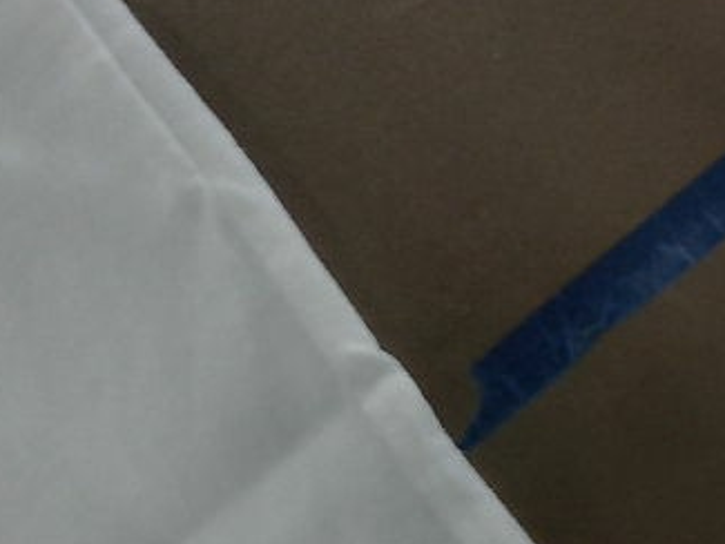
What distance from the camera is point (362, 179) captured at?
16.6cm

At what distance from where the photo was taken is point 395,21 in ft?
0.55

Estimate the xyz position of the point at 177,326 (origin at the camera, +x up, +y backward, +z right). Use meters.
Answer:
(-0.008, -0.168, -0.029)

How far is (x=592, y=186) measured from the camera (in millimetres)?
159

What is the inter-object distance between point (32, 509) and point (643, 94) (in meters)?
0.12

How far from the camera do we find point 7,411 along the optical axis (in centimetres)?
17.1

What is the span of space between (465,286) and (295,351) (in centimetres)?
2.8

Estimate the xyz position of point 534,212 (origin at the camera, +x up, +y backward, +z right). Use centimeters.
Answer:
(0.9, -16.1, 2.7)

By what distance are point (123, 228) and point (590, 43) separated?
8.1cm

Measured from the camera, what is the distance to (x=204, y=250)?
0.17 metres

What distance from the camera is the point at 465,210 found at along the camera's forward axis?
163 mm

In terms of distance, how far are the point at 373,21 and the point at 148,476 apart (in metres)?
0.08

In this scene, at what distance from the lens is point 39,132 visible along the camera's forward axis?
0.575 feet

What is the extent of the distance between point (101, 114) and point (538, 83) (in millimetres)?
71

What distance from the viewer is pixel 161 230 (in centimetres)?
17.0

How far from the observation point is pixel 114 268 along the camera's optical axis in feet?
0.56

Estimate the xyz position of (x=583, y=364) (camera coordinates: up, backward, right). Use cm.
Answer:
(-1.4, -15.7, 3.4)
